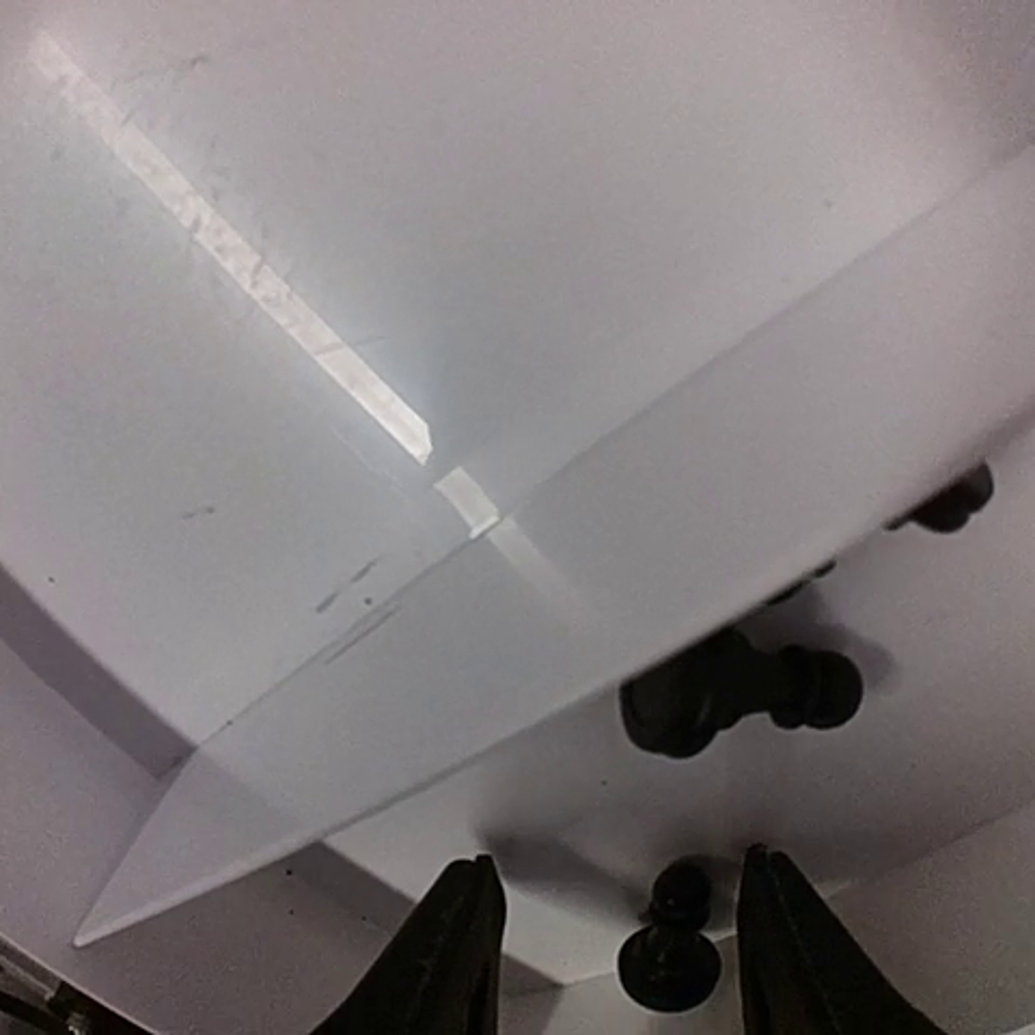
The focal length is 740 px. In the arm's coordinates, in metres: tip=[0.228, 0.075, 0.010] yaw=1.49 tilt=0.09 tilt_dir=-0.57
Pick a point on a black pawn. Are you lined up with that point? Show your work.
Black pawn: at (669, 960)
Spot straight below the gripper: (617, 866)
Offset right in the image ≈ 0.008 m
Offset up in the image ≈ -0.008 m
Image right, in the arm's axes = (cos(yaw), sin(yaw)) = (cos(1.49), sin(1.49)) = (0.081, 0.997)
Image up, in the arm's axes = (-sin(yaw), cos(yaw)) = (-0.997, 0.081)
Move = offset right * image right + offset up * image up = 0.008 * (0.081, 0.997) + (-0.008) * (-0.997, 0.081) = (0.009, 0.007) m
Goal = tip + move = (0.228, 0.075) + (0.009, 0.007) = (0.237, 0.082) m
Length of the move = sqrt(0.009^2 + 0.007^2) = 0.011 m
Lined up (within 0.02 m)? 0.011 < 0.02, so yes
